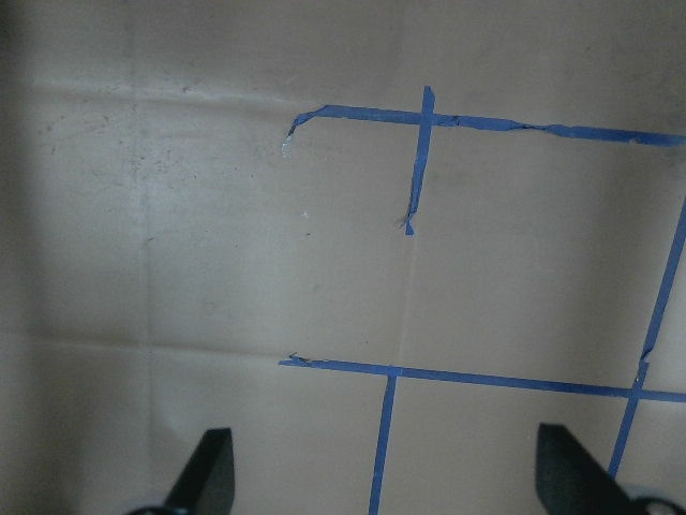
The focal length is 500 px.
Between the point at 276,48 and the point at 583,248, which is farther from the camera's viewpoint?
the point at 583,248

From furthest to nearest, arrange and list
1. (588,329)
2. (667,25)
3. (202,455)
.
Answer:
(588,329)
(667,25)
(202,455)

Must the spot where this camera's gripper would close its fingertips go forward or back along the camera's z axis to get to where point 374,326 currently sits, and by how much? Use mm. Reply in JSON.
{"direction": "forward", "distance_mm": 319}

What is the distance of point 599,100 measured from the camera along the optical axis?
41.4 centimetres

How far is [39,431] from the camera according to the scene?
0.525m

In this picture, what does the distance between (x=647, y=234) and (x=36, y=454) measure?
2.155 feet

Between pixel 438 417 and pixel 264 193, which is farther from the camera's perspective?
pixel 438 417

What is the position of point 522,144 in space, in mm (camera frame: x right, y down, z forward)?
(149, -95, 427)

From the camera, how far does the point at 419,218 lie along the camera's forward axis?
44.8cm

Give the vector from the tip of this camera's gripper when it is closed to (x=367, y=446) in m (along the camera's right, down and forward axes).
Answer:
(0.008, 0.141, 0.357)

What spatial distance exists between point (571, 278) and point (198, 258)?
348mm

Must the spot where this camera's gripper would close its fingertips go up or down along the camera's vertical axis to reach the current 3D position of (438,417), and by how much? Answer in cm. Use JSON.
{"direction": "down", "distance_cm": 10.6}

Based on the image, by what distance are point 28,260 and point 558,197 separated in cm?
49.6

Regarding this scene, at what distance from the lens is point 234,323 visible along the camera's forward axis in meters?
0.483

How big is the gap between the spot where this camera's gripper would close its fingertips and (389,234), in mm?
305

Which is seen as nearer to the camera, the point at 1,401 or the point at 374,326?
the point at 374,326

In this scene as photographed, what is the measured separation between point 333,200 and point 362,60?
0.120m

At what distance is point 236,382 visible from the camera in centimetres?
50.1

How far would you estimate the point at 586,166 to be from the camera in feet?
1.412

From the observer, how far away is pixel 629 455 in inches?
20.06

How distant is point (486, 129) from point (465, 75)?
0.048 m

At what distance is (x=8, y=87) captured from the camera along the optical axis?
42.8cm

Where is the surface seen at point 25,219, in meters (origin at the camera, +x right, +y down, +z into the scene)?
(-0.303, -0.032, 0.461)

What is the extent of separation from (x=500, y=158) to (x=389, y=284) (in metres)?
0.150

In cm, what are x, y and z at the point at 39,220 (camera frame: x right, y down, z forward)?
(-28.9, -3.1, 46.0)

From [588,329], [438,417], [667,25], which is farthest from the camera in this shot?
[438,417]

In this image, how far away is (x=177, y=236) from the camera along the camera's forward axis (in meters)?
0.460
